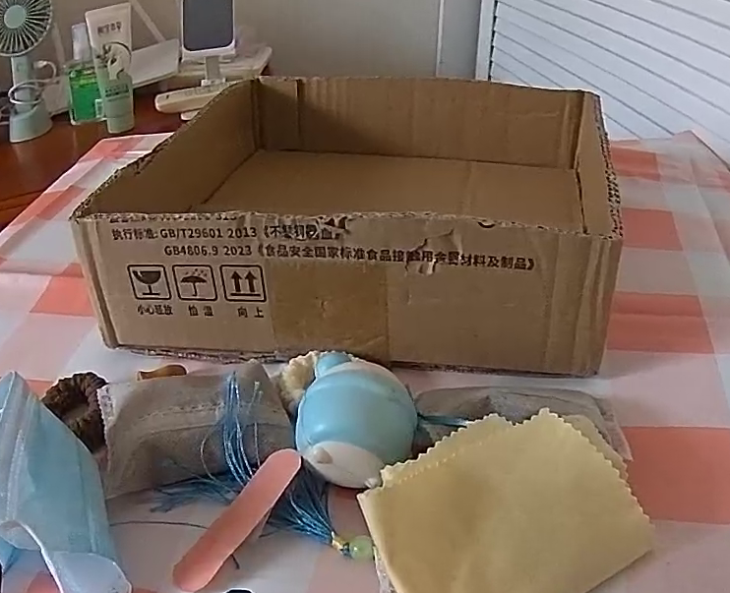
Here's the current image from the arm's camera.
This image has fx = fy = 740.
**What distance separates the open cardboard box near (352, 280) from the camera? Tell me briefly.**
Roughly 12.4 inches from the viewpoint.

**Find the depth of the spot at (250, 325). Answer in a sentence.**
That's 13.3 inches.

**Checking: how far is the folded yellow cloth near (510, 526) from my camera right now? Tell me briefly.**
Roughly 8.9 inches.

